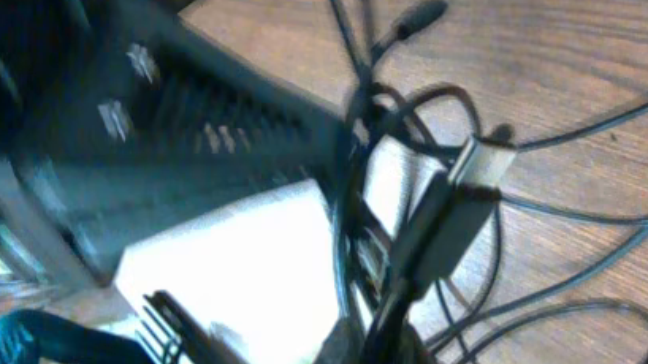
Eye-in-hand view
Kindly provide the distance between pixel (175, 32) and pixel (537, 342). Measure in m. Answer in JSON.
Answer:
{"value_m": 0.223}
Roughly how far is pixel (445, 95) from pixel (198, 149) in the actual scene in m? Answer in JSON.
Answer:
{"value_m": 0.181}
am i right that pixel (537, 342) is further from camera than pixel (175, 32)
Answer in JSON.
Answer:
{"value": true}
